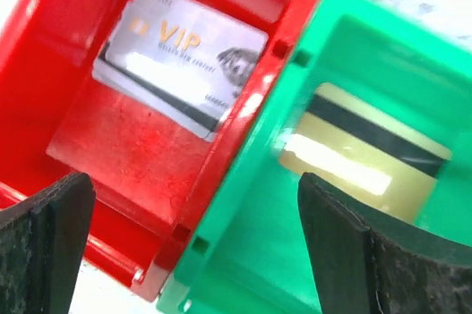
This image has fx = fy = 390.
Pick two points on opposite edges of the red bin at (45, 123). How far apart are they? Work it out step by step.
True size ~ 12.0 cm
Edges: (9, 19), (240, 144)
Size in the image = sqrt((240 - 9)**2 + (144 - 19)**2) = 263 px
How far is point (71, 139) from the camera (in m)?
0.25
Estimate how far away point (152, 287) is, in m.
0.18
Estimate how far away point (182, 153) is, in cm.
24.4
